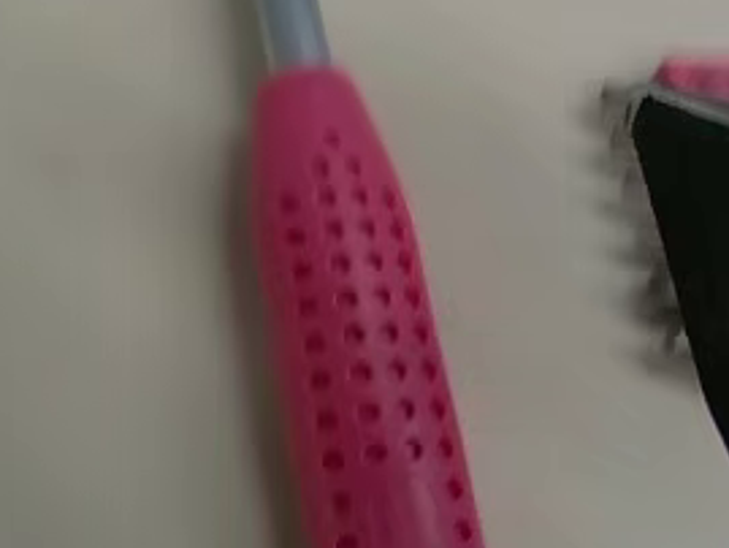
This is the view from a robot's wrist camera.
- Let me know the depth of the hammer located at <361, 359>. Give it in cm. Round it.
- I'd estimate 14 centimeters.
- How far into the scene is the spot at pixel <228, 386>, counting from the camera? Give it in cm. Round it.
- I'd say 15 centimeters.
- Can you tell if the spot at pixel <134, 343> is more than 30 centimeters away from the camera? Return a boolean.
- False
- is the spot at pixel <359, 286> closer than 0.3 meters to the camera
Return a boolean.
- True
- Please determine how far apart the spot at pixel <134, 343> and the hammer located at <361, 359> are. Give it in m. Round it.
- ~0.03 meters
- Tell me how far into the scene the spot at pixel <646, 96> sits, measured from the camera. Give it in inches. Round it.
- It's about 4 inches away.
